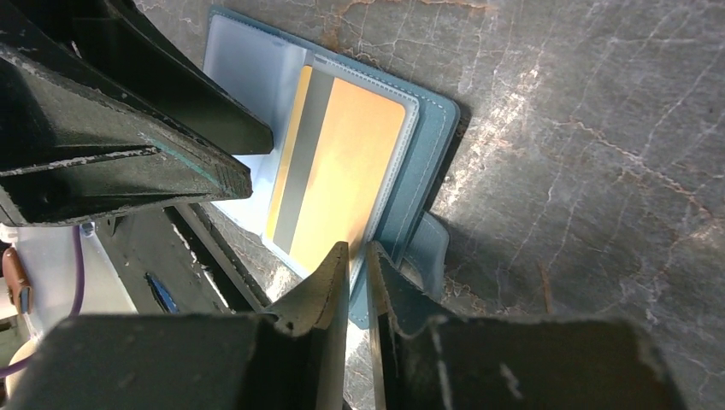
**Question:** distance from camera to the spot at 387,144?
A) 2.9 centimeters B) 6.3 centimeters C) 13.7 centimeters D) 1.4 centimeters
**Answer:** C) 13.7 centimeters

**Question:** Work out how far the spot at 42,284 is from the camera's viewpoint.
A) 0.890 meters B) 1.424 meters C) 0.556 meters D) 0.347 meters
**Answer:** C) 0.556 meters

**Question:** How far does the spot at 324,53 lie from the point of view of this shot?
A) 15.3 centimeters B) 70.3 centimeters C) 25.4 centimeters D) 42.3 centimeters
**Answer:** A) 15.3 centimeters

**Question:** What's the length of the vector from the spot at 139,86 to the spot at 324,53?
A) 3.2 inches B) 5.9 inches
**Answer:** A) 3.2 inches

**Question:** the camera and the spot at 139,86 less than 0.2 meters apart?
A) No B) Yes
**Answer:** B) Yes

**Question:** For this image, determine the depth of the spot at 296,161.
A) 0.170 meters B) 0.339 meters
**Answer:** A) 0.170 meters

